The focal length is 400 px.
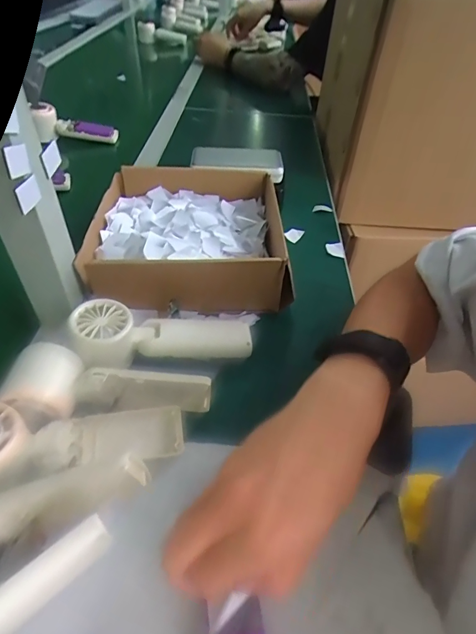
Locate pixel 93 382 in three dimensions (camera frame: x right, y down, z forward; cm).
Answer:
(-11.6, 5.3, 32.0)

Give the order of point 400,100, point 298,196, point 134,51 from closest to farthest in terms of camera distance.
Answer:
point 400,100 → point 298,196 → point 134,51

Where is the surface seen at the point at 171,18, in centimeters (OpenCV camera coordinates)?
(-23.7, -106.9, 141.6)

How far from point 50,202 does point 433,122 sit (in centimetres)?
33.2

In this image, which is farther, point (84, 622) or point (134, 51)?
point (134, 51)

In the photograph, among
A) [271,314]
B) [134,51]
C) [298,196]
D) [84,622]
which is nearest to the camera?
[84,622]

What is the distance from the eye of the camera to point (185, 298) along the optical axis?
418 mm

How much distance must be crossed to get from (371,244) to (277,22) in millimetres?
946

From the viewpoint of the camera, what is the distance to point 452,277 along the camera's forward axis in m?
0.302

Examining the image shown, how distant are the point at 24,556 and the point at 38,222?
0.808ft

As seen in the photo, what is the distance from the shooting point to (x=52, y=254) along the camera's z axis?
35.3 centimetres

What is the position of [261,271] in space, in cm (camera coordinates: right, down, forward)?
(2.3, -4.5, 39.1)

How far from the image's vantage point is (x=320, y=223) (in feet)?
1.896

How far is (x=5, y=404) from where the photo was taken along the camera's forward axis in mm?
294

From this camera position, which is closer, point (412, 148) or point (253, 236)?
point (412, 148)

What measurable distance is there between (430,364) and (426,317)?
0.052 m

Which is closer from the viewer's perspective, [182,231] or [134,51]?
[182,231]

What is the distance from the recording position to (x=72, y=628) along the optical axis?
23.7cm

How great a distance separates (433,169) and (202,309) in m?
0.299

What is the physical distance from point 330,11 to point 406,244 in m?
0.481

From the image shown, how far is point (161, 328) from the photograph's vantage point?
36.8 cm

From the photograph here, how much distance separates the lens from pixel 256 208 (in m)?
0.535

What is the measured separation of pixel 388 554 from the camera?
0.272 m
